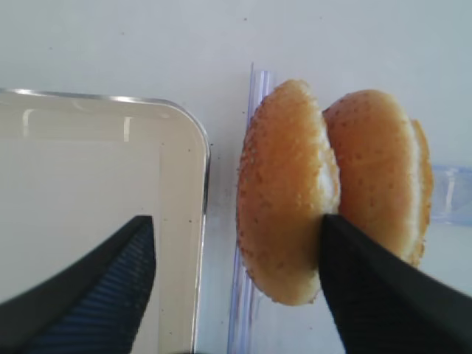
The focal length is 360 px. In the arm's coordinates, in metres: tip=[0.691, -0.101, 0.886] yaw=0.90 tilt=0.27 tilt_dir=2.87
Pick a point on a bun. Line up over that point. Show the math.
Bun: pixel (289, 173)
Where the gripper would land: (237, 238)
Error right in the picture ≈ 0.017 m
Error up in the picture ≈ 0.024 m
Picture right, in the arm's axes = (cos(yaw), sin(yaw)) = (cos(0.90), sin(0.90)) = (0.622, 0.783)
Picture up, in the arm's axes = (-sin(yaw), cos(yaw)) = (-0.783, 0.622)
Move = error right * picture right + error up * picture up = 0.017 * (0.622, 0.783) + 0.024 * (-0.783, 0.622) = (-0.008, 0.028) m
Goal = tip + move = (0.691, -0.101) + (-0.008, 0.028) = (0.683, -0.073) m
Distance to move = sqrt((-0.008)^2 + 0.028^2) = 0.029 m
Already lined up (within 0.02 m)? 0.029 >= 0.02, so no
